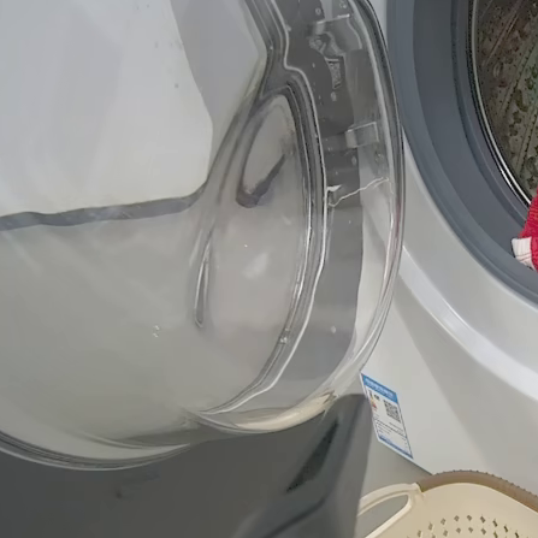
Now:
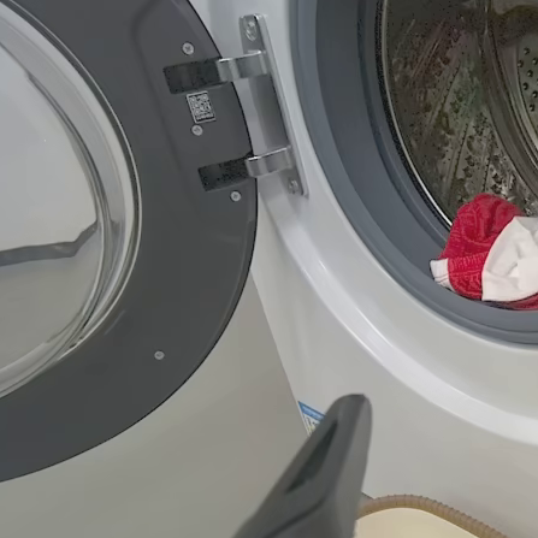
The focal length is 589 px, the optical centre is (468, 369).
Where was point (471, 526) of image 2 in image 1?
[536, 505]
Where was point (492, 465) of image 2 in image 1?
out of view
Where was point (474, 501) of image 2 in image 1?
out of view
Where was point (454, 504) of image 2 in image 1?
[515, 483]
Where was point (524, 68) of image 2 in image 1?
out of view
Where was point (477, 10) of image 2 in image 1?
out of view
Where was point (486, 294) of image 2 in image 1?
out of view
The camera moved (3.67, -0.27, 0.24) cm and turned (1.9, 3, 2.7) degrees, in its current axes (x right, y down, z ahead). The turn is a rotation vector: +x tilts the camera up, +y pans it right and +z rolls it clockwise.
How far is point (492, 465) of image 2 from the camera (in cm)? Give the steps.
Match in image 1: out of view, so can't triangulate
Depth by eye: about 51.2 cm
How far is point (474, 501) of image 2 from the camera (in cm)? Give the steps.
Match in image 1: out of view, so can't triangulate
Depth by eye: about 56.1 cm
